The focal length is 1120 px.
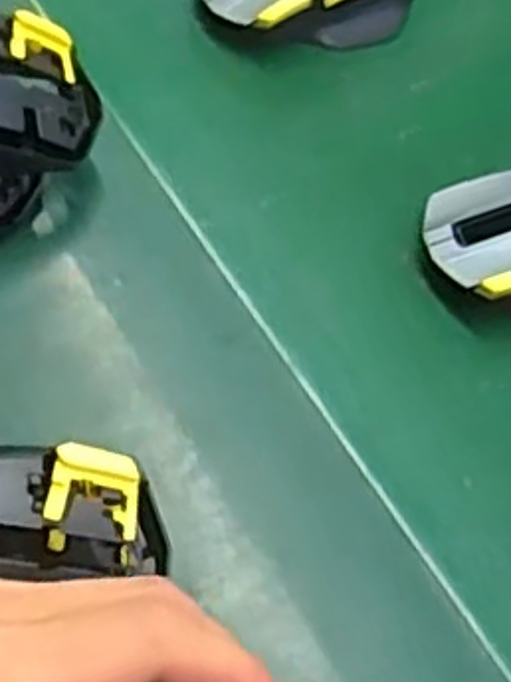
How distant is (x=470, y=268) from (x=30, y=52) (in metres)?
0.197

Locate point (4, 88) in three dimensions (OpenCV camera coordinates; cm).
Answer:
(-9.5, -9.6, 41.6)

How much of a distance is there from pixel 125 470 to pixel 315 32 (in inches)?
10.98

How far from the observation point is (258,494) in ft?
1.339

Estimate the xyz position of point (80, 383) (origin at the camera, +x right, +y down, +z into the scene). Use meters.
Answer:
(-0.067, 0.016, 0.421)

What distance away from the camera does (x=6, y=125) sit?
0.413m

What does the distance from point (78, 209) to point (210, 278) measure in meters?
0.062

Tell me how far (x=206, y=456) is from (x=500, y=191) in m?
0.171

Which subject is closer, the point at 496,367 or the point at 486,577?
the point at 486,577

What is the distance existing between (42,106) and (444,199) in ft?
0.569

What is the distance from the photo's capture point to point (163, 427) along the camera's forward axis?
0.417m

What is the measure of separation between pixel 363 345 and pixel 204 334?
0.067m

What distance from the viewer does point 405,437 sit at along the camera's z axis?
1.454 feet

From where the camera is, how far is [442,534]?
0.427 meters

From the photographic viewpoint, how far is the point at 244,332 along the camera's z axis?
446mm

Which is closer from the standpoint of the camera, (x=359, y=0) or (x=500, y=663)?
(x=500, y=663)

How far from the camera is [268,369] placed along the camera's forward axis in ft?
1.435

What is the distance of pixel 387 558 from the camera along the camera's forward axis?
40.5cm

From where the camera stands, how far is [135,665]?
9.56 inches

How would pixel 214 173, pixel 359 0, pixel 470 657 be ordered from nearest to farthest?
1. pixel 470 657
2. pixel 214 173
3. pixel 359 0

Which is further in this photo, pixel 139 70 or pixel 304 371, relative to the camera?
pixel 139 70

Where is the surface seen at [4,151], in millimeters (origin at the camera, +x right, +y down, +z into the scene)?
(-96, -72, 419)

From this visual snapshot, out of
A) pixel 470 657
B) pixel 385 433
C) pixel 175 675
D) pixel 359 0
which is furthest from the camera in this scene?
pixel 359 0
